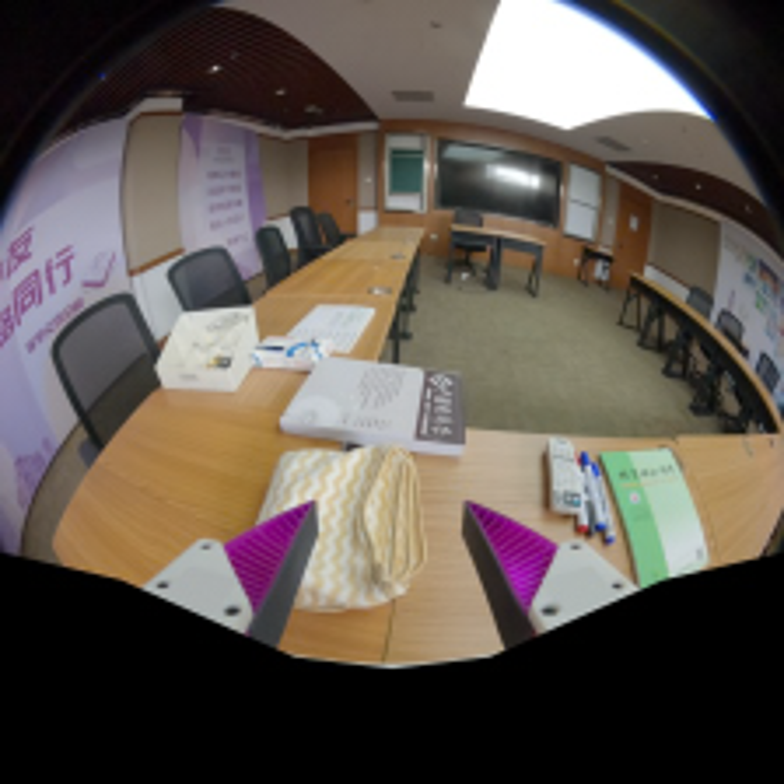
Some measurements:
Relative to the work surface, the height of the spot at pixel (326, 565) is 5.9 cm.
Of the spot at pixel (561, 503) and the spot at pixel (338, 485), the spot at pixel (561, 503) is lower.
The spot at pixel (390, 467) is 7.4 cm above the work surface.
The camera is 33.8 cm above the work surface.
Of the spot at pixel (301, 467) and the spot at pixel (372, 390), the spot at pixel (372, 390) is lower.
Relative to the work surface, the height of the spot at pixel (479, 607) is 0.0 cm.
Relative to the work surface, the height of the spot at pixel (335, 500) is 6.0 cm.
